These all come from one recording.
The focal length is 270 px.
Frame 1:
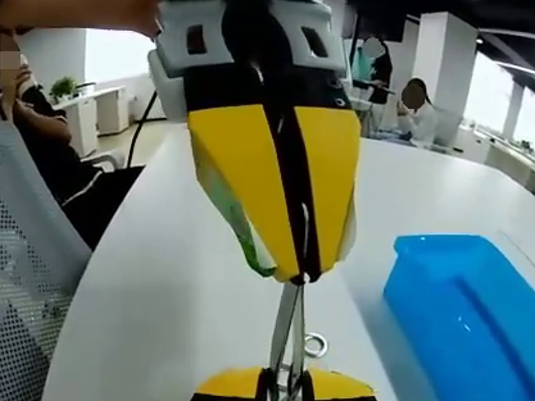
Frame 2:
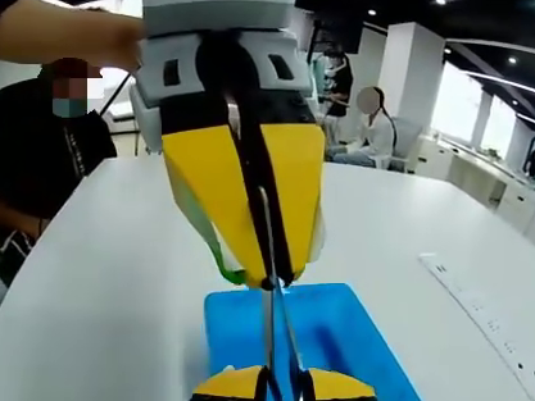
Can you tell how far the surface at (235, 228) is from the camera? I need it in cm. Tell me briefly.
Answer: Roughly 8.0 cm.
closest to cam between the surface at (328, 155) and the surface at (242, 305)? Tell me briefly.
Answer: The surface at (242, 305) is the nearer one.
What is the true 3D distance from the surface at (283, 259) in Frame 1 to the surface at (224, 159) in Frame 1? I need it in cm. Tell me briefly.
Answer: About 2.9 cm apart.
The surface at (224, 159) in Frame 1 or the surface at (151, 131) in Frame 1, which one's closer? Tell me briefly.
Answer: I'd say the surface at (224, 159) in Frame 1.
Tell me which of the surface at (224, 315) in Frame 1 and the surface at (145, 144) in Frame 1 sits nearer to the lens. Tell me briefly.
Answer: Looks like the surface at (224, 315) in Frame 1.
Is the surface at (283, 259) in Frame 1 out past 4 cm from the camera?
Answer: Yes
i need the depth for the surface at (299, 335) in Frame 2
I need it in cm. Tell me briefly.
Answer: That's 22.1 cm.
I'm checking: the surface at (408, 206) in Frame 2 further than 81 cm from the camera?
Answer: No
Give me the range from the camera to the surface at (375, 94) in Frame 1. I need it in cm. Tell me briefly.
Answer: It's 211.3 cm away.
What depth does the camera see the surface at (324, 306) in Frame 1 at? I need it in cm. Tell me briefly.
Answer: Approximately 18.8 cm.
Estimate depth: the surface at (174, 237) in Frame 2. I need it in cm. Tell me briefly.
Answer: Estimated at 34.2 cm.
